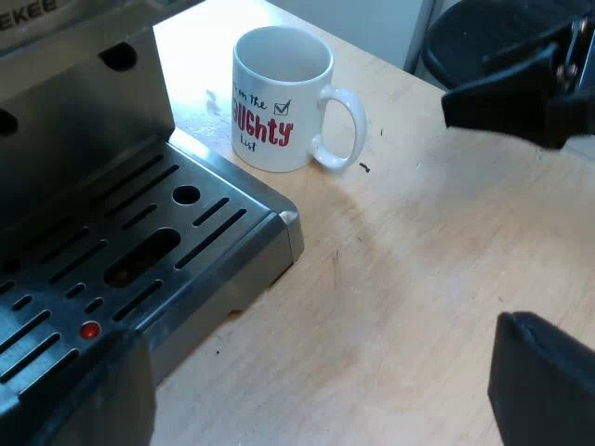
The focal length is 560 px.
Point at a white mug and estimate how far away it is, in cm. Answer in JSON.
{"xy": [282, 93], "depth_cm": 42.9}
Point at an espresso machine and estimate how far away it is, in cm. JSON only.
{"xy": [137, 237], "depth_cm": 36.1}
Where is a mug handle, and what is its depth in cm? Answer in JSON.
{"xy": [331, 162], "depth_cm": 49.4}
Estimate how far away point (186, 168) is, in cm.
40.6
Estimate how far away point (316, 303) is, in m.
0.414
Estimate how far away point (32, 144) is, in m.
0.330
